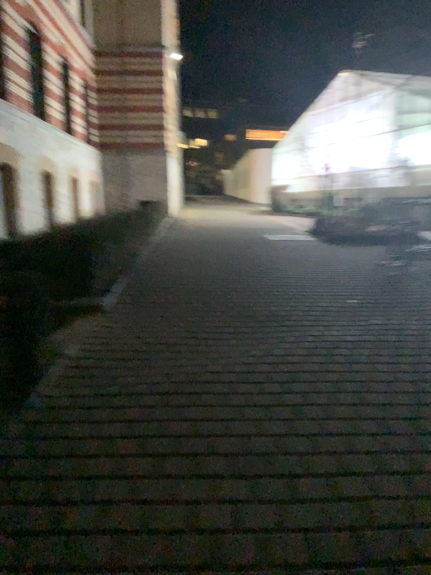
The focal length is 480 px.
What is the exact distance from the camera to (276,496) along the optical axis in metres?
2.30

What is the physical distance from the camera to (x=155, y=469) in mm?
2496

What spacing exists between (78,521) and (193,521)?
0.50m

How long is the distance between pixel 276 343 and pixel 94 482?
98.8 inches

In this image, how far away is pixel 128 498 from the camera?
7.43 ft

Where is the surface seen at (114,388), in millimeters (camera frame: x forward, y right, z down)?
(3516, -736, 789)

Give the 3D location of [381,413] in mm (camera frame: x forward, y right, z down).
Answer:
(3146, 1099, 869)

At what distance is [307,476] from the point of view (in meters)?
2.46

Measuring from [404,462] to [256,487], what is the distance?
0.86 meters

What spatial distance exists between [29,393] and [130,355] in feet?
3.40

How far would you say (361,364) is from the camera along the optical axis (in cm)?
403

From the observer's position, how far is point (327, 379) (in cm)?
369

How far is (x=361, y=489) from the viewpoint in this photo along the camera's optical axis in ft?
7.73

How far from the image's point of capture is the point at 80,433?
9.35 feet

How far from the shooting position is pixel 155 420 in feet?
9.95

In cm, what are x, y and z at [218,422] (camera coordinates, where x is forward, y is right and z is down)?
(302, 2, 89)
